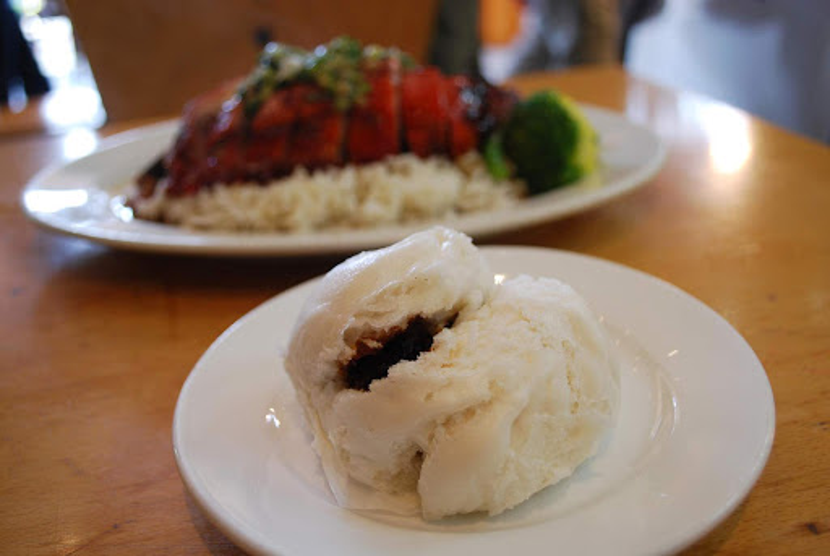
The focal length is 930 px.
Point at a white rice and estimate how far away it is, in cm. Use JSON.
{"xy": [341, 196], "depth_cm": 40.3}
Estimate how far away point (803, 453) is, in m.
0.26
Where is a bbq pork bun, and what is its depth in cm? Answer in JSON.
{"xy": [448, 380], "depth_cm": 24.4}
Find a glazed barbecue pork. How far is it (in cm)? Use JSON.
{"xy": [326, 125], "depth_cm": 41.5}
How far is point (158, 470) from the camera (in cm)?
27.8
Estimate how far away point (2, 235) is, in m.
0.43
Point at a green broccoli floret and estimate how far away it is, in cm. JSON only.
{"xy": [550, 141], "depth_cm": 41.4}
